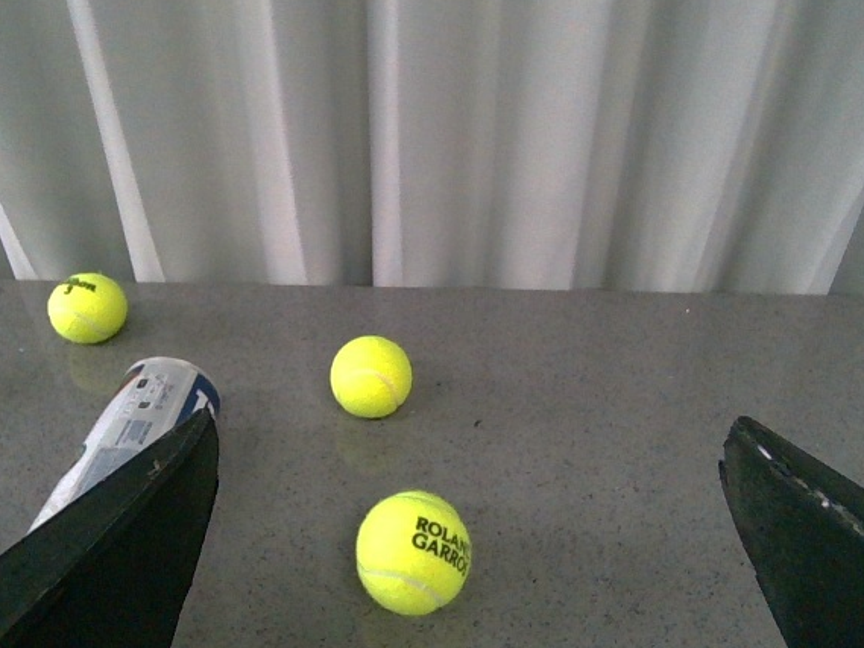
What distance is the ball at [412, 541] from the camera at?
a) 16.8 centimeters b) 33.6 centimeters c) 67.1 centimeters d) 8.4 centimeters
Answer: b
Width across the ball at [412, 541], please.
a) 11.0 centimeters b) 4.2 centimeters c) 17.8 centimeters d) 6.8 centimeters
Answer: d
